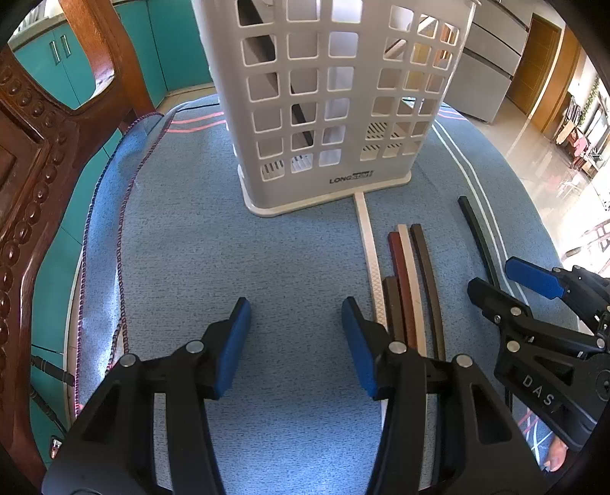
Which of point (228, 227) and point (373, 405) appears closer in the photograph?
point (373, 405)

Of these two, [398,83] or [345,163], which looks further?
[345,163]

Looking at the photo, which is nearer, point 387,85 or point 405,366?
point 405,366

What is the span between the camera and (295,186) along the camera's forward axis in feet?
0.462

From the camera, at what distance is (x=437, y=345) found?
107 mm

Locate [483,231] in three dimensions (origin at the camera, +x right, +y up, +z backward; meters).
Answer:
(0.151, 0.012, -0.143)

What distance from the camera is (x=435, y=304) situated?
119mm

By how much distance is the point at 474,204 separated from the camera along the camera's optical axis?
0.154 metres

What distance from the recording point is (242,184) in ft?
0.529

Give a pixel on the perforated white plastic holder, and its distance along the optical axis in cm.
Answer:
(324, 95), 8.9 cm

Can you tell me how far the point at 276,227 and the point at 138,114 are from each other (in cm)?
17.1

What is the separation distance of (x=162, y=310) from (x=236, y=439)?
0.083m

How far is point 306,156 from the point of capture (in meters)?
0.126

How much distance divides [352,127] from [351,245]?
0.230 feet

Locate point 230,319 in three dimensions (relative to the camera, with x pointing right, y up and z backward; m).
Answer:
(-0.028, -0.032, -0.096)

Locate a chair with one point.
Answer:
[34,190]

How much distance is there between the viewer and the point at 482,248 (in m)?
0.134

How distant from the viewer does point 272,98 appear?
8.5 cm

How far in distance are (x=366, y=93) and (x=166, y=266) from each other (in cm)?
14.7
